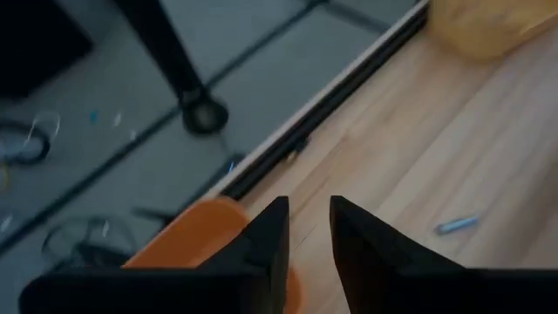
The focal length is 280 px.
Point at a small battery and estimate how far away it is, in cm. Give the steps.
Pixel: (459, 223)
Edges: (436, 231), (479, 218)
Size in the image = √((479 − 436)² + (231 − 218)²) = 45 px
Physical size ≈ 4.9 cm
Depth = focal length × physical size ÷ size in the image = 280 × 4.9 ÷ 45 = 30.5 cm
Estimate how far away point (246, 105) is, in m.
1.52
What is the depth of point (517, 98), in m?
0.38
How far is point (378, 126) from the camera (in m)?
0.39
